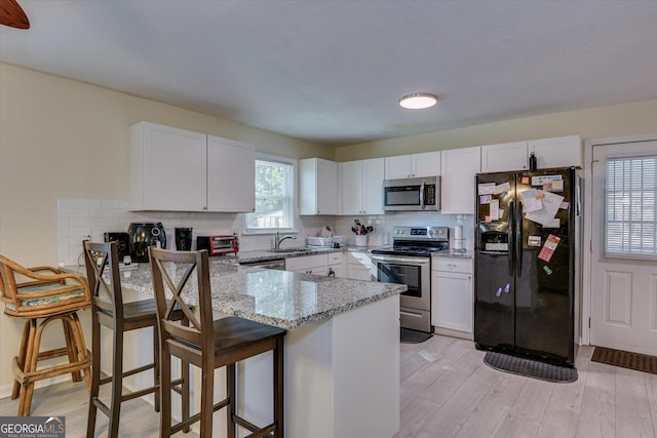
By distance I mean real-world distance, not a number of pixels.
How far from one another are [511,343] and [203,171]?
3313mm

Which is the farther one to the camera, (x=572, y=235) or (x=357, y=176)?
(x=357, y=176)

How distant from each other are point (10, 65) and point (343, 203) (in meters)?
3.67

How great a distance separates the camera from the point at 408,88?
304cm

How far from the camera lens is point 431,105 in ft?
10.9

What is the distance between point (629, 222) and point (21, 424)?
506 centimetres

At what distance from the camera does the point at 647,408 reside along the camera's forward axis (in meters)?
2.41

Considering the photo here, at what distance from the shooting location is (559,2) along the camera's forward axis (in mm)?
1854

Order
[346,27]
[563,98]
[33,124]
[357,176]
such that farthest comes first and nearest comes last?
1. [357,176]
2. [563,98]
3. [33,124]
4. [346,27]

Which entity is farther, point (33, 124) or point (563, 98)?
point (563, 98)

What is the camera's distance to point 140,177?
3143 mm

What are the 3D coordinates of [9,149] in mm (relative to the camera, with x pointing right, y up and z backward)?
(-2327, 510, -2631)

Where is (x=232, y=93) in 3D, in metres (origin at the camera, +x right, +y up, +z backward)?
(-0.85, 1.11, -3.19)

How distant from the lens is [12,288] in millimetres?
2215

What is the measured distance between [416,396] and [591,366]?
171 centimetres

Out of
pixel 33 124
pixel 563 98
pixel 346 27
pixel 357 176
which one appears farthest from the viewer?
pixel 357 176

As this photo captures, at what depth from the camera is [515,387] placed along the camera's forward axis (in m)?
2.73

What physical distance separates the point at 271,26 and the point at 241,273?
1.53 m

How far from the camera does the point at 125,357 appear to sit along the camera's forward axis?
2701 millimetres

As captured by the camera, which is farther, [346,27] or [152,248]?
[346,27]

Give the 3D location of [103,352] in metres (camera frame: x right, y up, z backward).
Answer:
(-1.87, -1.11, -2.99)

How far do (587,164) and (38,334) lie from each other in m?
4.85

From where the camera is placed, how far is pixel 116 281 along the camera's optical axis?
68.4 inches
